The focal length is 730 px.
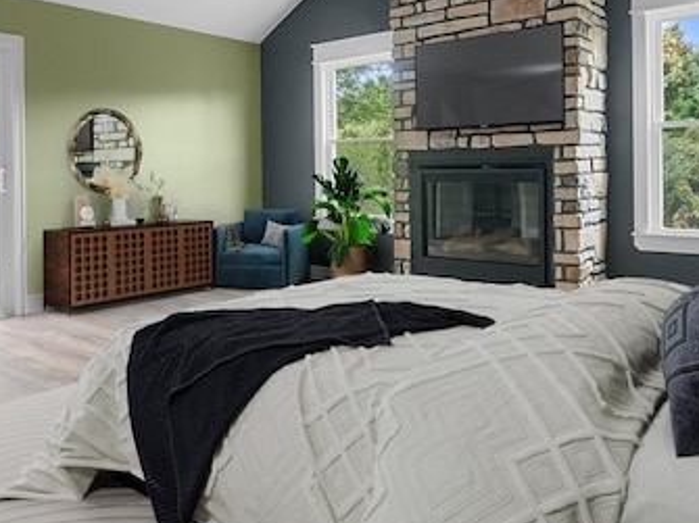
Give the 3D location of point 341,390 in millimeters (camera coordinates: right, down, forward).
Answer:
(-26, 308, 1816)

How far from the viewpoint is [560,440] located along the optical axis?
150 centimetres

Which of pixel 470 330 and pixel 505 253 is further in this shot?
pixel 505 253

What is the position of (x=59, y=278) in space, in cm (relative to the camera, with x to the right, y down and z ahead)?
(-228, 13, 558)

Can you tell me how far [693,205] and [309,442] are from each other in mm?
4133

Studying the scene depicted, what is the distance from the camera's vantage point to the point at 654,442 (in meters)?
1.58

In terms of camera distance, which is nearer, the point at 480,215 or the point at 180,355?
the point at 180,355

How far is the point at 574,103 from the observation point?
16.0 ft

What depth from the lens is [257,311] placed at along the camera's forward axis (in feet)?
7.97

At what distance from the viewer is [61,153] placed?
5713 millimetres

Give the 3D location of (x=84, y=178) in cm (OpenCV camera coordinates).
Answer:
(-223, -70, 590)

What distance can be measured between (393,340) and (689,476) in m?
0.86

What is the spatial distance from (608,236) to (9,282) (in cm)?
447

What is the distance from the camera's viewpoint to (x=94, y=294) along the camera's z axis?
5714 mm

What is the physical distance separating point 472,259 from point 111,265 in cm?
284

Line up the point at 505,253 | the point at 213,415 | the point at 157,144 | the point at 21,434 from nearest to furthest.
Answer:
1. the point at 213,415
2. the point at 21,434
3. the point at 505,253
4. the point at 157,144

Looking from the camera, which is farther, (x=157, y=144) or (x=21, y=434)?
(x=157, y=144)

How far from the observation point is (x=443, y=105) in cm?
536

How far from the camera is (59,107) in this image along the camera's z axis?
5654mm

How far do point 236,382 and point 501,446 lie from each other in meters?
0.74

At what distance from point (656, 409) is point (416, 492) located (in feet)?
2.09

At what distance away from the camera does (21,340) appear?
4.70 metres

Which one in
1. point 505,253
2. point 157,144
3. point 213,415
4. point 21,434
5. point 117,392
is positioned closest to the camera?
point 213,415
